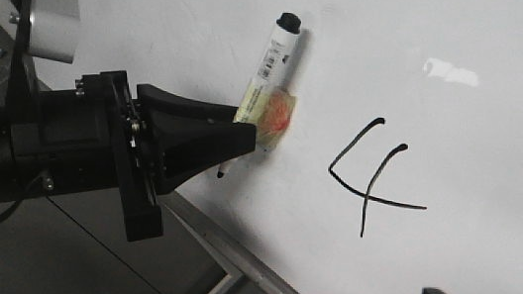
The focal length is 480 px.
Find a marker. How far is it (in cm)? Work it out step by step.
Pixel: (271, 73)
Opposite edges: (260, 66), (284, 76)
Apparent size = √((284 − 260)² + (76 − 66)²) = 26 px
Physical size ≈ 1.7 cm
Depth = focal length × physical size / apparent size = 480 × 1.7 / 26 = 31.4 cm
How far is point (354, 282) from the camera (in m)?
0.313
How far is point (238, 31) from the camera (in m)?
0.371
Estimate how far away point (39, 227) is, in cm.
108.0
